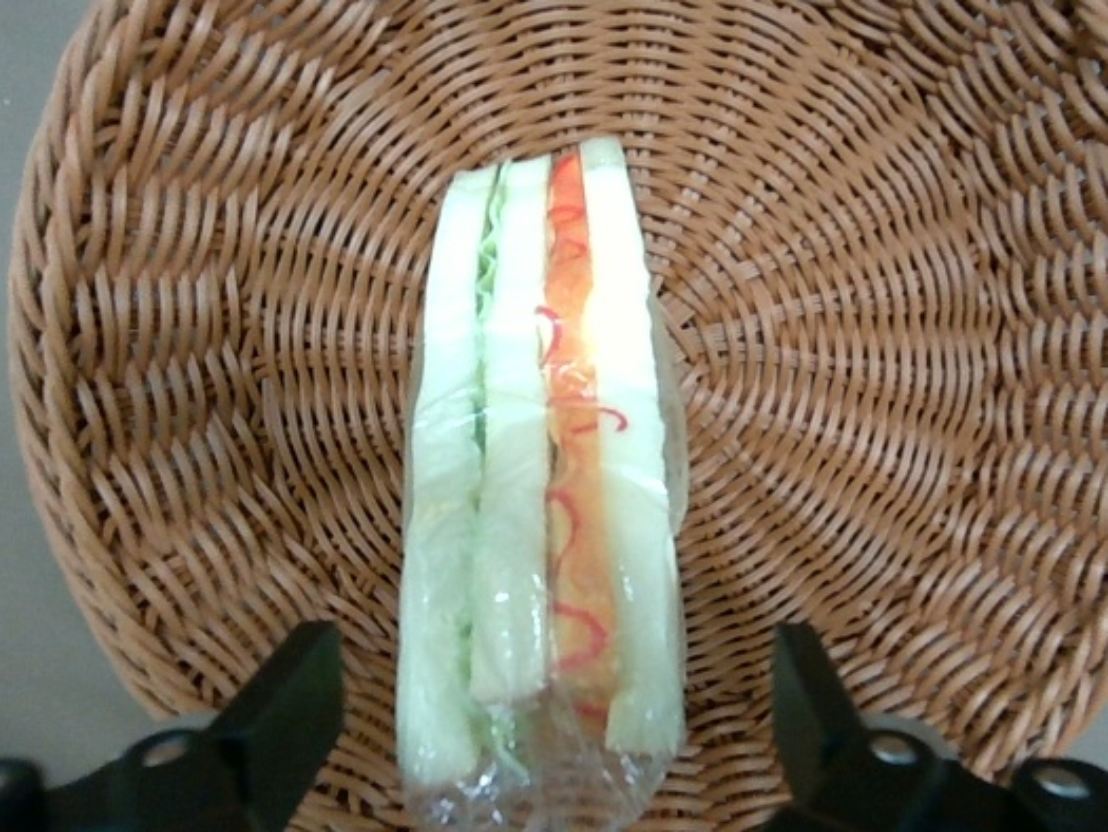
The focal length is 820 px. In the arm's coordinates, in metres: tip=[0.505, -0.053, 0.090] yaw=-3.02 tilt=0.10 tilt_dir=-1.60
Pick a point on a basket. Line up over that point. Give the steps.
Basket: at (957, 288)
Going straight down, the gripper lands at: (563, 644)
Error right in the picture: about 0.108 m
Error up in the picture: about 0.073 m
Picture right, in the arm's axes = (cos(yaw), sin(yaw)) = (cos(-3.02), sin(-3.02)) = (-0.993, -0.121)
Picture up, in the arm's axes = (-sin(yaw), cos(yaw)) = (0.121, -0.993)
Move = error right * picture right + error up * picture up = 0.108 * (-0.993, -0.121) + 0.073 * (0.121, -0.993) = (-0.098, -0.086) m
Goal = tip + move = (0.505, -0.053) + (-0.098, -0.086) = (0.407, -0.139) m
Length of the move = sqrt((-0.098)^2 + (-0.086)^2) = 0.130 m
Lined up before the move (within 0.02 m)? 0.130 >= 0.02, so no
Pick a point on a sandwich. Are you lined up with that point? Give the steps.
Sandwich: at (545, 497)
Going straight down, the gripper lands at: (563, 644)
Error right in the picture: about -0.002 m
Error up in the picture: about 0.033 m
Picture right, in the arm's axes = (cos(yaw), sin(yaw)) = (cos(-3.02), sin(-3.02)) = (-0.993, -0.121)
Picture up, in the arm's axes = (-sin(yaw), cos(yaw)) = (0.121, -0.993)
Move = error right * picture right + error up * picture up = -0.002 * (-0.993, -0.121) + 0.033 * (0.121, -0.993) = (0.006, -0.033) m
Goal = tip + move = (0.505, -0.053) + (0.006, -0.033) = (0.511, -0.086) m
Length of the move = sqrt(0.006^2 + (-0.033)^2) = 0.034 m
Lined up (within 0.02 m)? 0.034 >= 0.02, so no
